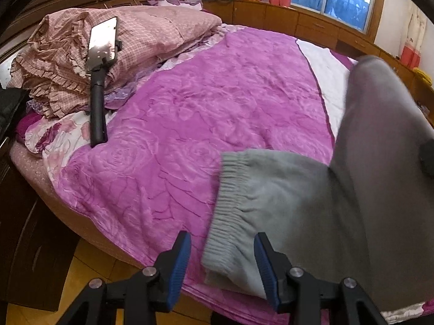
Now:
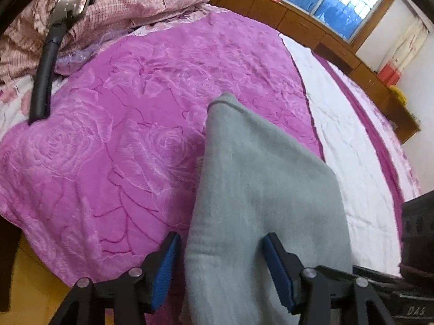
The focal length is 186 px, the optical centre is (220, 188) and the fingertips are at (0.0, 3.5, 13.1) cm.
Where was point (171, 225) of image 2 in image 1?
[201, 200]
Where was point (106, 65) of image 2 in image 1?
[145, 99]
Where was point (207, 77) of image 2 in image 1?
[227, 97]
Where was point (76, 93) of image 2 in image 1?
[127, 122]
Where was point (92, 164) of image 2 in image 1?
[146, 167]
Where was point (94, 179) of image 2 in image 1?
[148, 176]
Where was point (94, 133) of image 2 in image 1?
[146, 148]
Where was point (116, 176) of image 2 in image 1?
[162, 173]
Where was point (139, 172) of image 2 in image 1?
[178, 169]
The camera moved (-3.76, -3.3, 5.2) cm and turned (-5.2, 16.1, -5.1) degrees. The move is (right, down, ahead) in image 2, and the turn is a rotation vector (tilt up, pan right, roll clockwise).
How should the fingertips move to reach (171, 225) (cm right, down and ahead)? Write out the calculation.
In image 1: (201, 200)
Lens distortion: small
With the camera's turn undone = (201, 200) rotated by (5.2, -16.1, 5.1) degrees = (145, 179)
Disparity in y = 179 − 225 = -46 px
Pixels from centre = 179 − 188 = -9 px
Depth = (focal length × move down − pixels from centre × move ahead) ÷ disparity = (186 × (-3.3) − (-9) × 5.2) ÷ (-46) = (-613.8 − (-46.8)) ÷ (-46) = -567 ÷ (-46) = 12.3 cm
Right of the camera ≈ -3.4 cm
Down from the camera ≈ 2.5 cm
Offset = (right, down, depth) − fingertips = (-3.4, 2.5, 12.3) − (0.0, 3.5, 13.1) = (-3.4, -1.0, -0.8) cm
Between the fingers? maybe
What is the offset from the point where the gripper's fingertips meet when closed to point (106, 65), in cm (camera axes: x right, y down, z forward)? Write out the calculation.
In image 1: (145, 99)
Lens distortion: too large to triangulate
Estimated depth ≈ 17.6 cm
Right of the camera ≈ -15.7 cm
Down from the camera ≈ -16.9 cm
Offset = (right, down, depth) − fingertips = (-15.7, -16.9, 17.6) − (0.0, 3.5, 13.1) = (-15.7, -20.4, 4.5) cm
Between the fingers? no
